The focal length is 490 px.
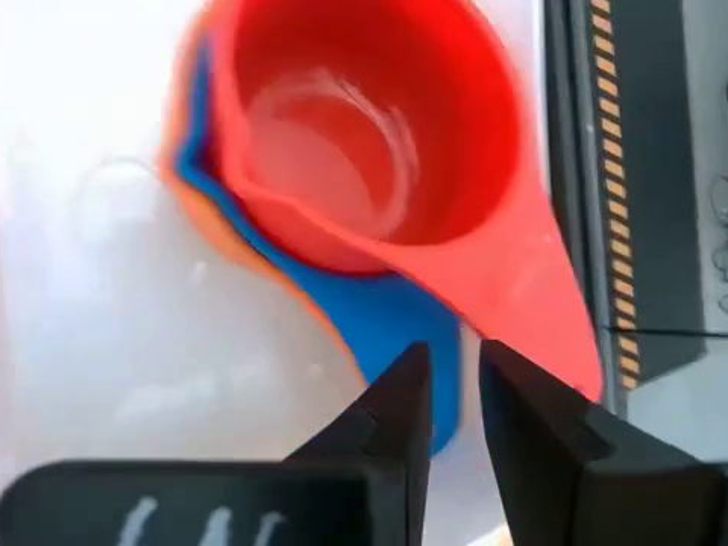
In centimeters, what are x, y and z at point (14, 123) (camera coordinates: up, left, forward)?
(4.2, 9.8, 14.5)

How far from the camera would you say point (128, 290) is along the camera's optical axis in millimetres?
157

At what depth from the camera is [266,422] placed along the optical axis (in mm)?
176

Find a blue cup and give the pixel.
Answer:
(390,325)

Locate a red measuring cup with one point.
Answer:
[360,138]

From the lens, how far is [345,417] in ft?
0.23

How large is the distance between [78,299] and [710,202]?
2102mm

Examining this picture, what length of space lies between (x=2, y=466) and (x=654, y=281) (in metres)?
1.78

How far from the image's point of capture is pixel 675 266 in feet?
5.30

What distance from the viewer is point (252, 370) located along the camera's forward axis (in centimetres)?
17.4

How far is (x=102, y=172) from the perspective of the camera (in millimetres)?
154

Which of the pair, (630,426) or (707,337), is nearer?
(630,426)

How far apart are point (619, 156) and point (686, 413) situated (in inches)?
37.82

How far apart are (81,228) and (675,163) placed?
6.273ft

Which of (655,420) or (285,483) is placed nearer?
(285,483)

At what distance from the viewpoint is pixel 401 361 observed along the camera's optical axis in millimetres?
92

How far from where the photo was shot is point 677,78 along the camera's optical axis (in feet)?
5.33

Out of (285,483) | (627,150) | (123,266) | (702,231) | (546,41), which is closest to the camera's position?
(285,483)

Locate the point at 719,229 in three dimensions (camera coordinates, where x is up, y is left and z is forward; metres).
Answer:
(0.165, -1.353, 1.748)
